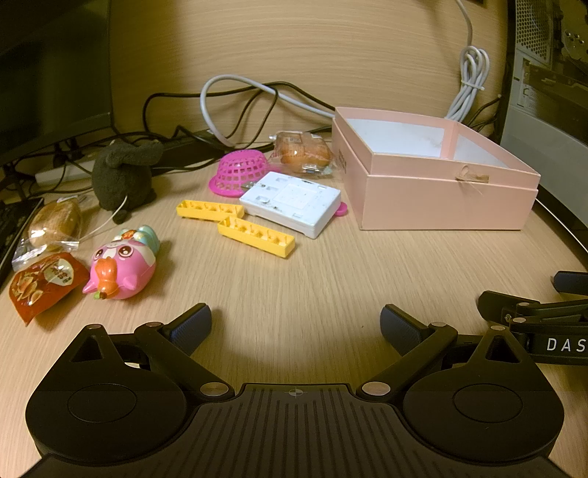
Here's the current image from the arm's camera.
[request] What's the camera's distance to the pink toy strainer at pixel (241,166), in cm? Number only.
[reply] 28.5
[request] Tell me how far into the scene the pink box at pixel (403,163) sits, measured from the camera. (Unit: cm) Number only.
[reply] 21.1
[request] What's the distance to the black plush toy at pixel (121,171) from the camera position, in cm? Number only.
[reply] 22.6
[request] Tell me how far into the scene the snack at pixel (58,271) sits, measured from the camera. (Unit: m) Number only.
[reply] 0.155
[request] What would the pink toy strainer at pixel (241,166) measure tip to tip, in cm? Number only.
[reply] 6.8
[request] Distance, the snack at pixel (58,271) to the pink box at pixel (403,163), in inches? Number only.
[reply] 11.3
